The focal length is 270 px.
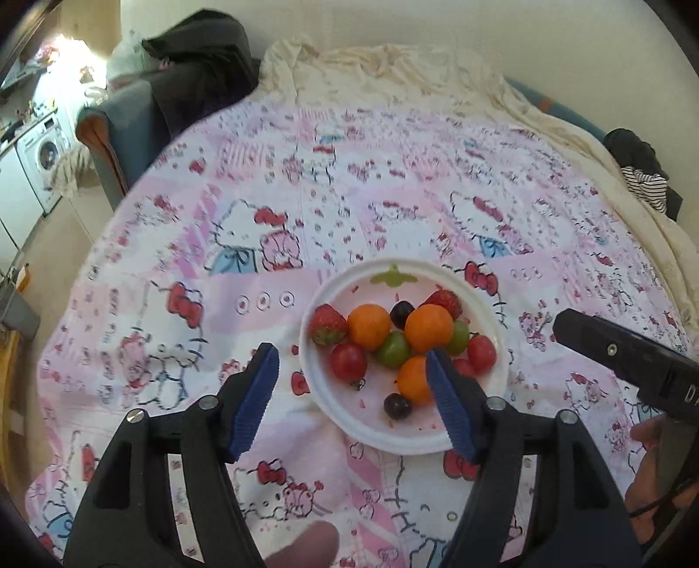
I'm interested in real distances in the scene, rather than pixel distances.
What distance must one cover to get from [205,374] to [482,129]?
3.120ft

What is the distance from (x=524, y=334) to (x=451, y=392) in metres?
0.244

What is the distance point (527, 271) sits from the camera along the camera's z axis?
0.306 meters

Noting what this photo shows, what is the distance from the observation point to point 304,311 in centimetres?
24.7

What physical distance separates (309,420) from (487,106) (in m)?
1.278

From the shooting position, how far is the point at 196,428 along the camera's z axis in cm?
6.0

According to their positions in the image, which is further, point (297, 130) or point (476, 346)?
point (297, 130)

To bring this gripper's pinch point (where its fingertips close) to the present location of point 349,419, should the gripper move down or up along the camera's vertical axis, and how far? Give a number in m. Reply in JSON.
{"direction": "down", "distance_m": 0.072}

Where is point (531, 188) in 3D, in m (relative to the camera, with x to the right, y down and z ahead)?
(0.383, -0.194, 0.454)

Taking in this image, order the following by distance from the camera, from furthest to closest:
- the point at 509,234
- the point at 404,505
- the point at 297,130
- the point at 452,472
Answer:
the point at 297,130 → the point at 509,234 → the point at 452,472 → the point at 404,505

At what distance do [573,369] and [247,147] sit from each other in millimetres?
596

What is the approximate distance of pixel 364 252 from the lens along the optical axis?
304mm

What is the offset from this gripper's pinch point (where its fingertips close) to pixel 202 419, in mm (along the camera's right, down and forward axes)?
(-45, 7, -66)

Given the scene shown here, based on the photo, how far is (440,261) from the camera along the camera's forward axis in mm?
305

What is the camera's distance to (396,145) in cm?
48.6

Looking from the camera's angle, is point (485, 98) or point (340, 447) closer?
point (340, 447)

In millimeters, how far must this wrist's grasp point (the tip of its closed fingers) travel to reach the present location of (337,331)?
85

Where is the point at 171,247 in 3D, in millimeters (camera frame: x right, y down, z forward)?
(-199, -36, 249)

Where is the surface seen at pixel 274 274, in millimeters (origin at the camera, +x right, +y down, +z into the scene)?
(-77, -6, 263)

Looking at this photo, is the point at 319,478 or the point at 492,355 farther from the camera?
the point at 492,355

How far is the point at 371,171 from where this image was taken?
42.2 cm

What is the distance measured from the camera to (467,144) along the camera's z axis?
21.11 inches

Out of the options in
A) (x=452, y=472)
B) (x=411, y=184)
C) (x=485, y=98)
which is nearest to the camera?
(x=452, y=472)

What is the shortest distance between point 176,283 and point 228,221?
0.374 ft

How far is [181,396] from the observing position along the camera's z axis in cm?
18.2

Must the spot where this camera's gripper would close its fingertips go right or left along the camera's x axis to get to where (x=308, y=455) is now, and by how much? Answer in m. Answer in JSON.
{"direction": "left", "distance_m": 0.032}

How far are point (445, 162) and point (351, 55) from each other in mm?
1006
